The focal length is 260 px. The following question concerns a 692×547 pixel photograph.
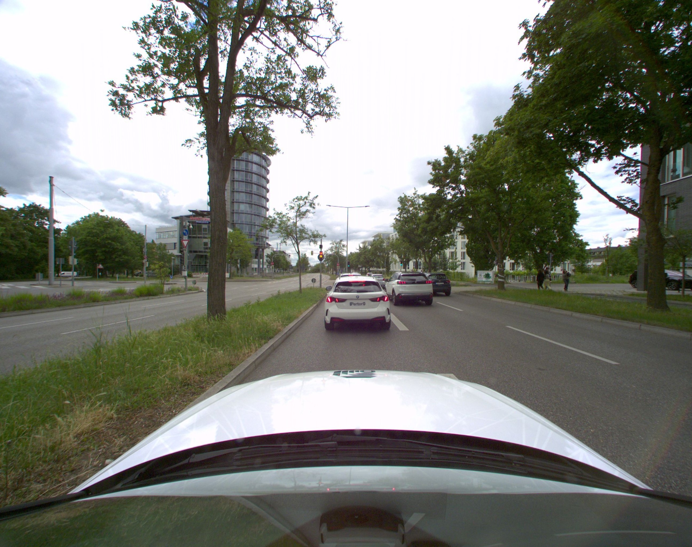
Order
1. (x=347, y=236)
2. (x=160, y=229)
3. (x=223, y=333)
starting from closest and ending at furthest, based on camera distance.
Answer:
(x=223, y=333) < (x=347, y=236) < (x=160, y=229)

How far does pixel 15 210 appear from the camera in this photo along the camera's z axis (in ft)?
165

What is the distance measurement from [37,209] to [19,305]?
75.0m

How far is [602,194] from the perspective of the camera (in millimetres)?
9204

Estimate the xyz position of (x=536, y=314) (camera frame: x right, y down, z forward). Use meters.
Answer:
(6.51, 1.47, 9.09)

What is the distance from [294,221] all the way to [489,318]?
11.5m

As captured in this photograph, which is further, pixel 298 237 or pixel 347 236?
pixel 347 236

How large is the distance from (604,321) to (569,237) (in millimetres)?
28091

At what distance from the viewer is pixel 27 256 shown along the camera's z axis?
55.0 meters

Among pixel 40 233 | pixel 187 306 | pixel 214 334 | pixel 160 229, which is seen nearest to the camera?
pixel 214 334

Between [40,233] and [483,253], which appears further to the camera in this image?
[40,233]

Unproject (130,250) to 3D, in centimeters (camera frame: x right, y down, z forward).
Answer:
(-4287, -415, 5028)

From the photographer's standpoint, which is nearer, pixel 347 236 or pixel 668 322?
pixel 668 322

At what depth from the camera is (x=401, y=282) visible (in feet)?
37.0

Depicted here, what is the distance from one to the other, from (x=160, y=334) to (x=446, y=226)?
18568 millimetres

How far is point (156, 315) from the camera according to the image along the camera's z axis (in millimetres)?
10069

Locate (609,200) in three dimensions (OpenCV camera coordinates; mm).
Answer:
(9120, -2490, 9134)

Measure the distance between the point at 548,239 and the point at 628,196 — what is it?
24.9 metres

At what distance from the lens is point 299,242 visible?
15922 millimetres

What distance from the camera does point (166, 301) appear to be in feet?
52.2

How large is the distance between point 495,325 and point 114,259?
61.8 meters

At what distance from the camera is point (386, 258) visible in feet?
214

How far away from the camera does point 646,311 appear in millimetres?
7338
